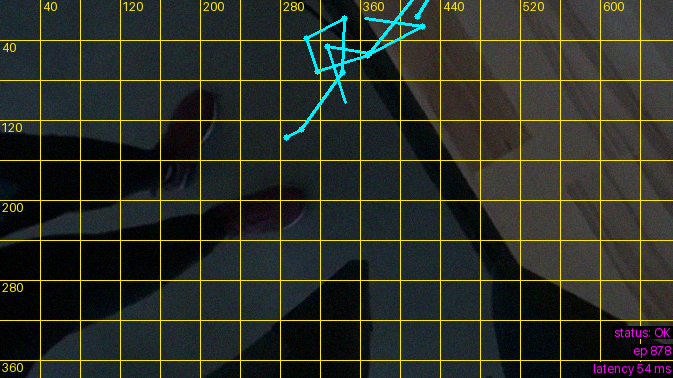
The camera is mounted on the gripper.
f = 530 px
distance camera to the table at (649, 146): 1.0ft.
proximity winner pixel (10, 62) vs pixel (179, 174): Pixel (179, 174).
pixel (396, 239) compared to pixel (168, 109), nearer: Pixel (396, 239).
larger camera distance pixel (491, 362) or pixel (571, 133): Pixel (491, 362).
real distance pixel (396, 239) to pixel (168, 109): 2.2ft.
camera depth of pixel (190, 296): 4.7ft.
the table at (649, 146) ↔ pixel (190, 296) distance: 4.3ft.
